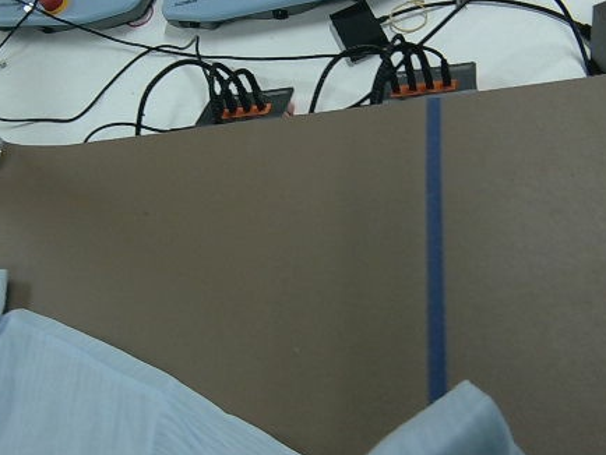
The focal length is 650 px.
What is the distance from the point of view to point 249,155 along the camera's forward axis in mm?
486

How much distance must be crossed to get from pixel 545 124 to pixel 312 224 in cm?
16.6

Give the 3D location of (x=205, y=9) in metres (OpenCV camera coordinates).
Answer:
(-0.111, -0.251, 0.725)

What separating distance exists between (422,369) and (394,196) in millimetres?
118

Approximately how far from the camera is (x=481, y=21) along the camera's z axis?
62.8 centimetres

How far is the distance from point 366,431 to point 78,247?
261mm

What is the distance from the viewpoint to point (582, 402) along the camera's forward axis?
331mm

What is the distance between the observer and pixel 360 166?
0.45m

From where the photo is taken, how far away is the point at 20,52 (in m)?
0.85

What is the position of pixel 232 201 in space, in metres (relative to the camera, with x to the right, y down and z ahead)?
(-0.051, -0.019, 0.468)

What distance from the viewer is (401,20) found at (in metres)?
0.66

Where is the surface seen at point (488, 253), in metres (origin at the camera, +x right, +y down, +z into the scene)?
(0.110, 0.015, 0.388)

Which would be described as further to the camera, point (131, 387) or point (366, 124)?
point (366, 124)

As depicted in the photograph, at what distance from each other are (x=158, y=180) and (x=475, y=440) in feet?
1.11

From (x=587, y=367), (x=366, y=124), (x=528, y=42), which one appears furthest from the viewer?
(x=528, y=42)

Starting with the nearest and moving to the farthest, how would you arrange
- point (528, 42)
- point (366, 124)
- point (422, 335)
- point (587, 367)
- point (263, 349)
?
point (587, 367)
point (422, 335)
point (263, 349)
point (366, 124)
point (528, 42)

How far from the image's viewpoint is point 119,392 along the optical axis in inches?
16.27

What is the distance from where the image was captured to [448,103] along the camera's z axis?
1.493 feet

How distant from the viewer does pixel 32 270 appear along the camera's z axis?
1.612ft

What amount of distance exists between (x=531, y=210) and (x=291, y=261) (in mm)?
153

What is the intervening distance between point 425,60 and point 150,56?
1.184ft

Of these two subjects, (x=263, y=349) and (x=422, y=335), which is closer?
(x=422, y=335)
